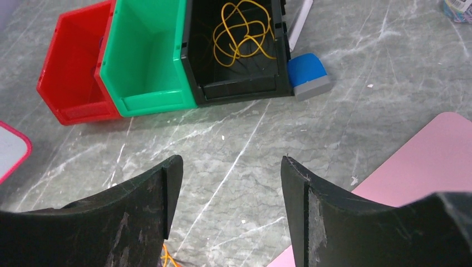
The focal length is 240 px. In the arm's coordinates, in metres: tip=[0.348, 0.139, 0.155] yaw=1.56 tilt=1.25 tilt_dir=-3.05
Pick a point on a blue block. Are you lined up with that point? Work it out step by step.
Blue block: at (309, 75)
Where the gripper would land, going straight down: (273, 192)
Offset right in the image ≈ 0.055 m
Offset up in the image ≈ 0.132 m
Image right, in the arm's axes = (cos(yaw), sin(yaw)) = (cos(1.56), sin(1.56)) = (0.011, 1.000)
Image up, in the arm's axes = (-sin(yaw), cos(yaw)) = (-1.000, 0.011)
Move = offset right × image right + offset up × image up = 0.055 × (0.011, 1.000) + 0.132 × (-1.000, 0.011) = (-0.131, 0.056) m
Target = tip + move = (0.348, 0.139) + (-0.131, 0.056) = (0.217, 0.195) m
Length of the move = √((-0.131)² + 0.056²) = 0.142 m
Lined up (within 0.02 m)? 0.142 ≥ 0.02, so no
